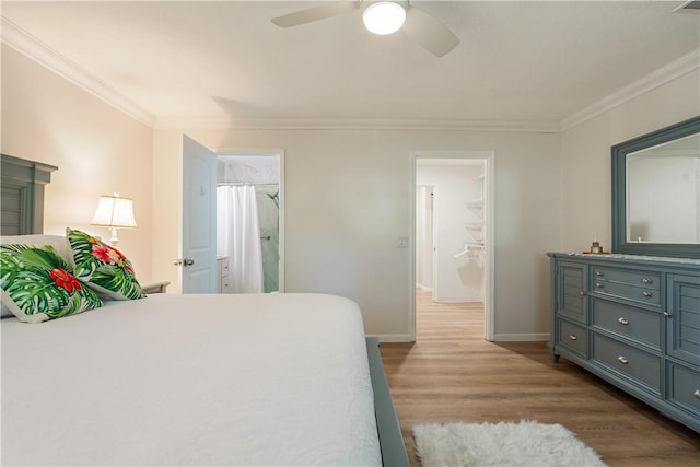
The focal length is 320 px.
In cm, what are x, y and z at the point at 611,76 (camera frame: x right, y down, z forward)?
(198, -119, 241)

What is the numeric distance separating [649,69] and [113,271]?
12.1 ft

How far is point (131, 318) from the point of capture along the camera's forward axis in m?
1.22

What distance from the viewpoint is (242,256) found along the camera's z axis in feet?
16.0

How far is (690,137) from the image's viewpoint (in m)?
2.11

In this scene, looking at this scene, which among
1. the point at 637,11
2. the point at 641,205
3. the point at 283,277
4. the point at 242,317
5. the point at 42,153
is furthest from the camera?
the point at 283,277

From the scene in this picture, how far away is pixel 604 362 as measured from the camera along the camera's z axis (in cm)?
229

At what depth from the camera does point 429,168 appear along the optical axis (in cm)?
559

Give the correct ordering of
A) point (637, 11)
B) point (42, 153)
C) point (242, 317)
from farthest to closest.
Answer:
point (42, 153) > point (637, 11) > point (242, 317)

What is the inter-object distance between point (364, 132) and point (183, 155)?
1746mm

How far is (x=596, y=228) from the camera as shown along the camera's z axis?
9.64ft

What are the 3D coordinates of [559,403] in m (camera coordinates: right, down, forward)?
(1.40, 1.13, 2.13)

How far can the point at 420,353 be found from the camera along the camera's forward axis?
3.02 m

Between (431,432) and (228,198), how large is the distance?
14.1 ft

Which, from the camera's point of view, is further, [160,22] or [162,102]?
[162,102]

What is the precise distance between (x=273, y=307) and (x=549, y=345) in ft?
8.79

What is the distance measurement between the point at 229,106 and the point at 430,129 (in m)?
2.02

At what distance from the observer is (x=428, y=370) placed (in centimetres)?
264

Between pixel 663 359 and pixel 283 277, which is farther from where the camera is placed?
pixel 283 277

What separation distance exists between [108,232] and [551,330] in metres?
3.92

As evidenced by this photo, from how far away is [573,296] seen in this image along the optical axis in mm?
2621

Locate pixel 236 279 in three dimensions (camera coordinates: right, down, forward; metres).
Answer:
(-1.73, 0.70, 4.86)

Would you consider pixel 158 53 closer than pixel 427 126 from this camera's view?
Yes
